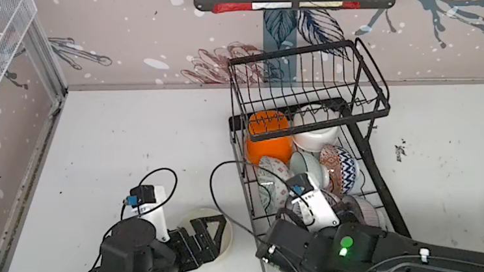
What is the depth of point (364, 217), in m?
0.857
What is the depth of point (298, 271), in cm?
61.4
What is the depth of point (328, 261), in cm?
56.6
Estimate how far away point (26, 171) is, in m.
1.131
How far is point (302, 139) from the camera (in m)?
1.054
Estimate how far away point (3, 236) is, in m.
1.020
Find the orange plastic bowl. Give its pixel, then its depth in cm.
(268, 133), 81.7 cm
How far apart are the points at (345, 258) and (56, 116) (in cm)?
94.3
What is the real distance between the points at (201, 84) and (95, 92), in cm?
28.3
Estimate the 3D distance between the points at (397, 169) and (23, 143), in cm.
89.2
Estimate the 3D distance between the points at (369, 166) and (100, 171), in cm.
60.0
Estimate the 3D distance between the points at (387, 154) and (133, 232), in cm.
66.9
